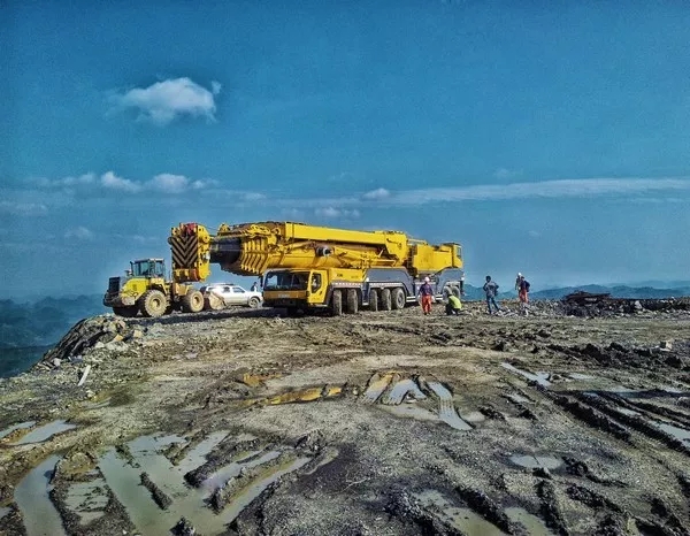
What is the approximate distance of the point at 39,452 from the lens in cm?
615

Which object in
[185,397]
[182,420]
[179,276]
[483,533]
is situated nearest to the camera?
[483,533]

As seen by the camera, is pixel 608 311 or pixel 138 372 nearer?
pixel 138 372

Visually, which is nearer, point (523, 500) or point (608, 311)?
point (523, 500)

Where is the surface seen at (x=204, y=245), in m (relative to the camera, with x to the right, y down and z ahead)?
(-5.03, -0.80, 20.22)

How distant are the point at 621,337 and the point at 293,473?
12421 millimetres

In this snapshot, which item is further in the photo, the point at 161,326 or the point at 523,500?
the point at 161,326

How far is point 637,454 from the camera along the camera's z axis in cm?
566

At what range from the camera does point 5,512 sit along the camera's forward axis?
458cm

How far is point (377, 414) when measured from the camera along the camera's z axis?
7.45m

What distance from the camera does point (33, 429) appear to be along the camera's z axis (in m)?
7.19

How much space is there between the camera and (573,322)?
19.4 metres

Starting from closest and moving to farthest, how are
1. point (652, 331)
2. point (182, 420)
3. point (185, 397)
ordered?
point (182, 420), point (185, 397), point (652, 331)

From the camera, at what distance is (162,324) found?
1970cm

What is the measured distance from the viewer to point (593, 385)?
9.12m

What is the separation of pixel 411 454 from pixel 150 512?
2.53m

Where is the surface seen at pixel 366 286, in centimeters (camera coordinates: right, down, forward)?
(94, 84, 2495)

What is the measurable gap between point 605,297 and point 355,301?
45.4ft

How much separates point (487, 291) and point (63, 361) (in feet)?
55.6

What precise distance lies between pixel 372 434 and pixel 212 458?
181 centimetres

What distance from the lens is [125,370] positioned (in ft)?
37.1

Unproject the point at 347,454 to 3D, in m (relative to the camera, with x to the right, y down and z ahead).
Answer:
(0.03, 1.90, 5.76)

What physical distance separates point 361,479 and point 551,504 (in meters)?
1.60
